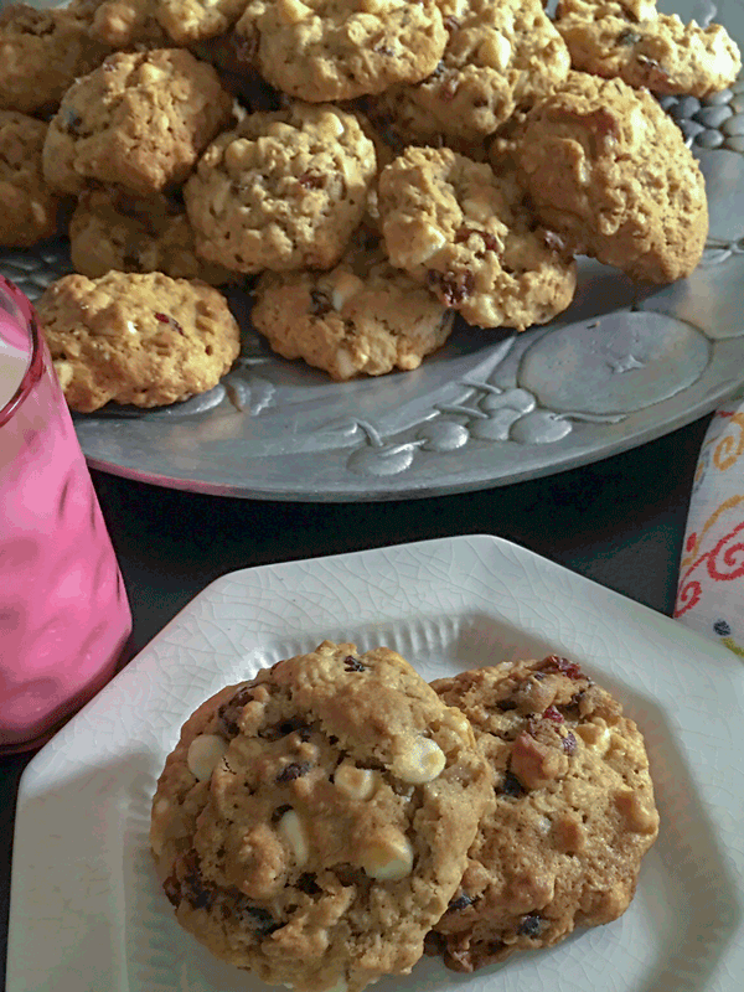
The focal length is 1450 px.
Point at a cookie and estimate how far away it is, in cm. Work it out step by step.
Location: (547, 810)
Endpoints: (525, 949), (567, 661)
Size in pixels = sqrt((567 - 525)^2 + (949 - 661)^2) = 291 px
Real size: about 6.3 cm
Distance from the camera = focal length * real size / size in pixels = 1450 * 6.3 / 291 = 31.4 cm
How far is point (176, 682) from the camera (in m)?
0.346
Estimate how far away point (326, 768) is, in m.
0.297
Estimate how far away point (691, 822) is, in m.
0.322
